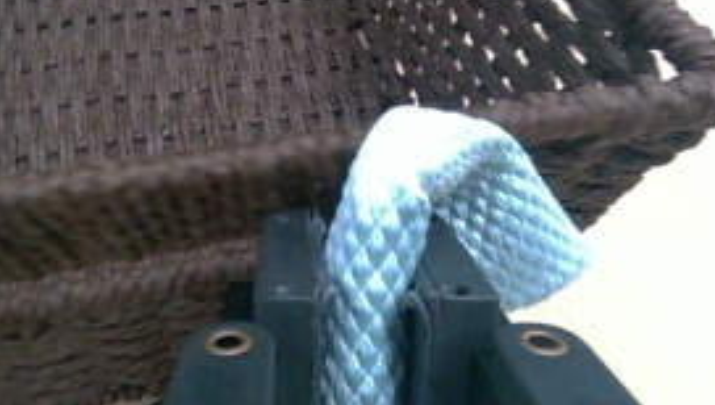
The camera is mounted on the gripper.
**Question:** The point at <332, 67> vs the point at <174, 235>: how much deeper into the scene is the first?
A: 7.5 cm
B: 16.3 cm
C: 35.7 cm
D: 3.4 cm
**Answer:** B

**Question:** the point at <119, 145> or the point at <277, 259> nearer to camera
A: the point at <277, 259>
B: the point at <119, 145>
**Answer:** A

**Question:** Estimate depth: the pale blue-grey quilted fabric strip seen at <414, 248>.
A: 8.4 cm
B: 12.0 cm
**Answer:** A

